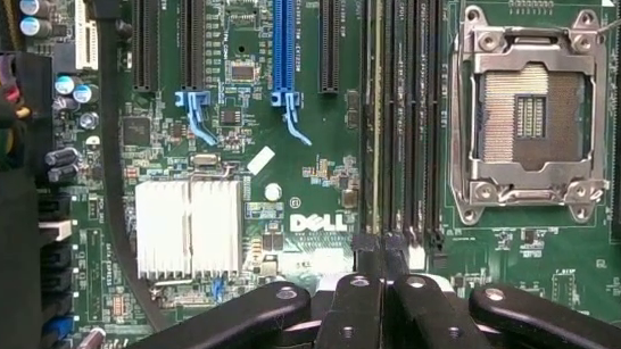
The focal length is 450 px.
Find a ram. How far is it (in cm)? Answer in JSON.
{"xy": [378, 61], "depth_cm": 20.4}
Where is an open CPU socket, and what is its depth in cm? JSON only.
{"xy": [531, 113], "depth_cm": 21.1}
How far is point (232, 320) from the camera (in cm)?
8.9
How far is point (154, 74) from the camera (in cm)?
19.7
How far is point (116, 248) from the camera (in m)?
0.19
